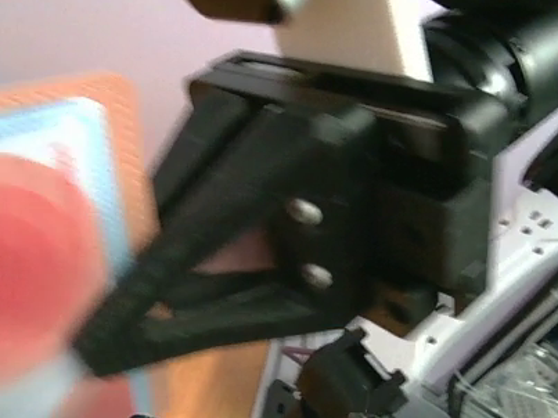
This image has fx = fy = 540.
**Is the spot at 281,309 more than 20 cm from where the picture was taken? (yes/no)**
no

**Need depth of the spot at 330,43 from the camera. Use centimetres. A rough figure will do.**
around 15 cm

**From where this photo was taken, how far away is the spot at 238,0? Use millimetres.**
around 133 mm

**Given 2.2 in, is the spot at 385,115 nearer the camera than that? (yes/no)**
no

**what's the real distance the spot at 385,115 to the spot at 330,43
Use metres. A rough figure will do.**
around 0.03 m

